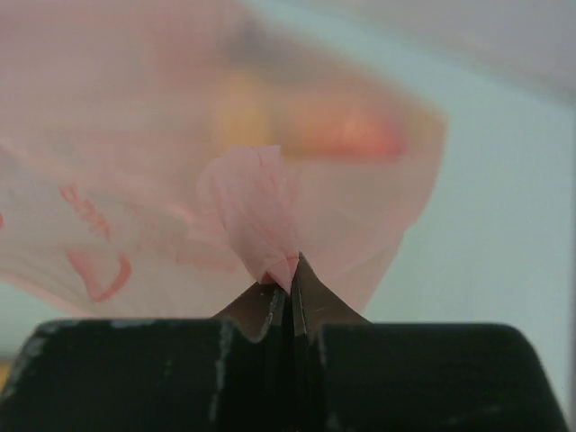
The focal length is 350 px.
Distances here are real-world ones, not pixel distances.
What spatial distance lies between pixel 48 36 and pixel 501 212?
538mm

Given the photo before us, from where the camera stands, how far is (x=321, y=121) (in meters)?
0.397

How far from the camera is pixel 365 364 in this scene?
0.032m

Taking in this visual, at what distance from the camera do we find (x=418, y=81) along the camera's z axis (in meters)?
0.438

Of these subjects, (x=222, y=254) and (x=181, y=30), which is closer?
(x=222, y=254)

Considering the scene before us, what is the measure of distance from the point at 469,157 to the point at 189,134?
32.0 centimetres

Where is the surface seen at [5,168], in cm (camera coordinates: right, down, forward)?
(-26.8, -4.7, 32.6)

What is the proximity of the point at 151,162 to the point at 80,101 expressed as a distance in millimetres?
102

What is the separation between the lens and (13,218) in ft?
1.026

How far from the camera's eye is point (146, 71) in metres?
0.381

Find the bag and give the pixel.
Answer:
(256, 207)

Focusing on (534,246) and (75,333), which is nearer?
(75,333)

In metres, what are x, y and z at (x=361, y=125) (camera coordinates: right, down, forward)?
(0.080, -0.107, 0.405)

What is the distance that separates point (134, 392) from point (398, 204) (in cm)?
37.5

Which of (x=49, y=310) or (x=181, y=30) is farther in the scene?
(x=181, y=30)

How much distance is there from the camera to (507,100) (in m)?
0.451

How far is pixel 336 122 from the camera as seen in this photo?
39.9 cm

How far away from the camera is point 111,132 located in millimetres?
353
